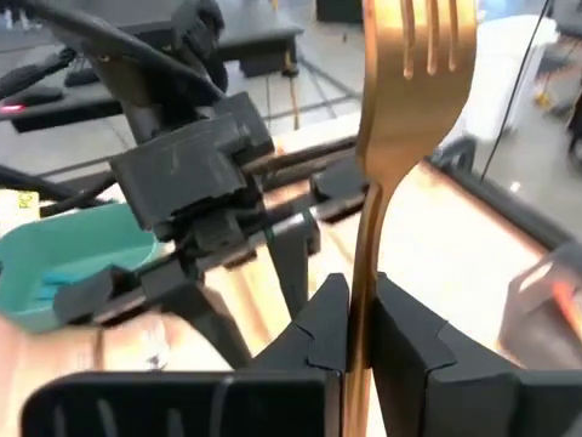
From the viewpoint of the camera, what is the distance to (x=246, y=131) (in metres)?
0.177

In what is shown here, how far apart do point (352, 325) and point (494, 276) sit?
475mm

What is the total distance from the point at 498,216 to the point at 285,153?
1.283ft

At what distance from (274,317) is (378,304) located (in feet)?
1.359

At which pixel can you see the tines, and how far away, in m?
(424,35), 0.079 m

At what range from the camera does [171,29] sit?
0.592ft

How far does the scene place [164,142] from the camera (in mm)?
170

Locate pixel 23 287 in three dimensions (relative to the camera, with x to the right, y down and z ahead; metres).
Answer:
(-0.351, 0.091, 0.547)

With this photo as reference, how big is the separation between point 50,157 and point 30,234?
2.362 metres

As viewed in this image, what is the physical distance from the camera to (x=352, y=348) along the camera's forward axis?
9.2 centimetres

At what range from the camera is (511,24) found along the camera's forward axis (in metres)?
2.127

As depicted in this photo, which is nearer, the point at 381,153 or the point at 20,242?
the point at 381,153

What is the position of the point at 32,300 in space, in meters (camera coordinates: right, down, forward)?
(-0.341, 0.108, 0.547)

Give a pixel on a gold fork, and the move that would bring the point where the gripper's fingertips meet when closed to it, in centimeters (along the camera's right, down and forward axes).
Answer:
(405,109), offset (0.5, -4.3, -2.3)

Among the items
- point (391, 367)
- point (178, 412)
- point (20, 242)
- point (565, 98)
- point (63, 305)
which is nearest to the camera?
point (178, 412)

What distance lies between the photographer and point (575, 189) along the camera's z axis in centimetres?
190.0

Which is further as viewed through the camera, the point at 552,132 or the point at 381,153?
the point at 552,132

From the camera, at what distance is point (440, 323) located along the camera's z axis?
0.238 ft

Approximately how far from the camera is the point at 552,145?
222.9 cm
